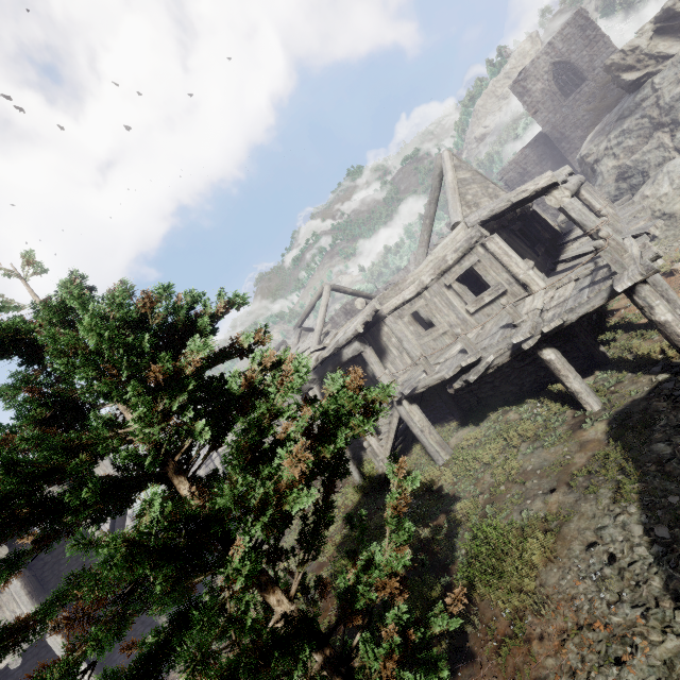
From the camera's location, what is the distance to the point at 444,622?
4094mm

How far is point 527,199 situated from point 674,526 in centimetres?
798

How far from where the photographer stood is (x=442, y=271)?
1142cm

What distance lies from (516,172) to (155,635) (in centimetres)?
3905

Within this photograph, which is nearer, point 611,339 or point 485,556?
point 485,556

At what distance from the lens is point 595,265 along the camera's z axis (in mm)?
8922

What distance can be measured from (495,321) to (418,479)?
27.4 feet

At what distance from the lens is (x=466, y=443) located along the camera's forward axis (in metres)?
11.2

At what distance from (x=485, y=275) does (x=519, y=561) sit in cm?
768

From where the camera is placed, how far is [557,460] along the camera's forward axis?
7.67m

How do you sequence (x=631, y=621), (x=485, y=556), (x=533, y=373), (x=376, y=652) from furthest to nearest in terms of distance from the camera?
(x=533, y=373) > (x=485, y=556) > (x=631, y=621) > (x=376, y=652)

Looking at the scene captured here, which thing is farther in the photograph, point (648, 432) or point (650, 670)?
point (648, 432)

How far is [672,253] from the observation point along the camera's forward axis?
12180 mm

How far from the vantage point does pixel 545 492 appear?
7148 mm

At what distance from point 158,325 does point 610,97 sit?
35.9 meters

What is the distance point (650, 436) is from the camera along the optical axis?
644cm

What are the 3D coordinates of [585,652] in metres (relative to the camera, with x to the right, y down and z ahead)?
(3.18, 4.05, 4.40)

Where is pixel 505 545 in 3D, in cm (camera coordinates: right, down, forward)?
(310, 385, 637)

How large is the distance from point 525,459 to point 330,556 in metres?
7.33

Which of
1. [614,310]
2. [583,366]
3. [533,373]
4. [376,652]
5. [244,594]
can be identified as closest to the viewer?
[244,594]

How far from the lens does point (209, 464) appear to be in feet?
103

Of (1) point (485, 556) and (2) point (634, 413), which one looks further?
(2) point (634, 413)

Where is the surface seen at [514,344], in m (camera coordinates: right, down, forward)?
(4.41, 0.12, 8.57)
